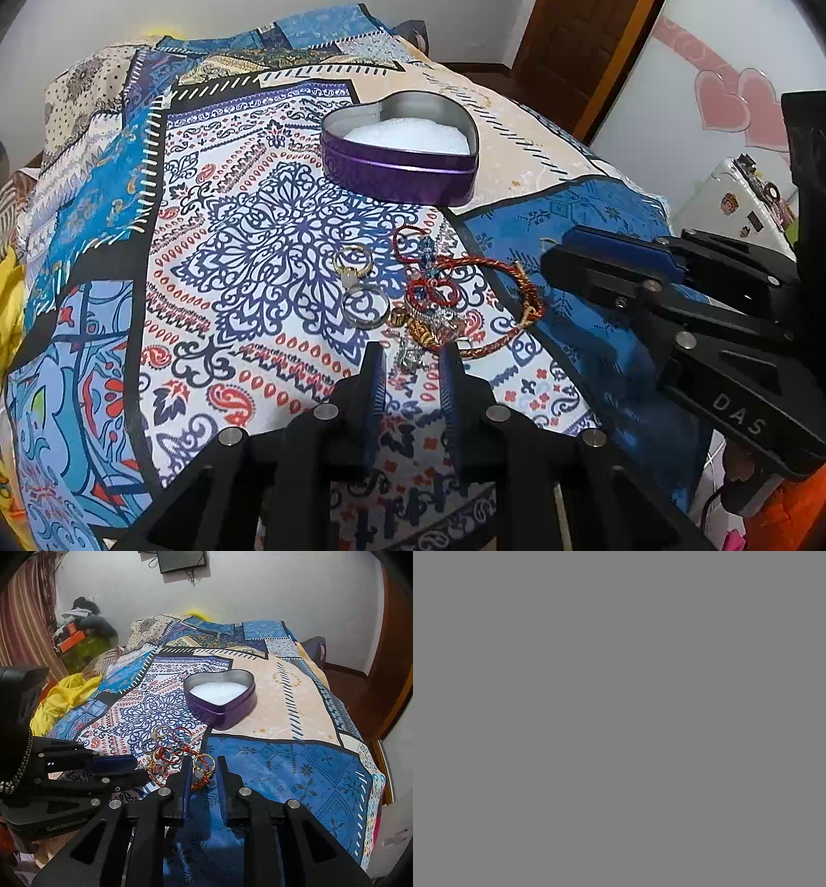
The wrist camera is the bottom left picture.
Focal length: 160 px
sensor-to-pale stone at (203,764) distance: 15 cm
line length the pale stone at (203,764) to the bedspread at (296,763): 9 cm
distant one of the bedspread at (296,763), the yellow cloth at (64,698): the yellow cloth
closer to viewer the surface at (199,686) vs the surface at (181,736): the surface at (181,736)
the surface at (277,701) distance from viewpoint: 21 cm
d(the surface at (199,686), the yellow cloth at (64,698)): 61 cm
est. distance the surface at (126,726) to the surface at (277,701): 22 cm
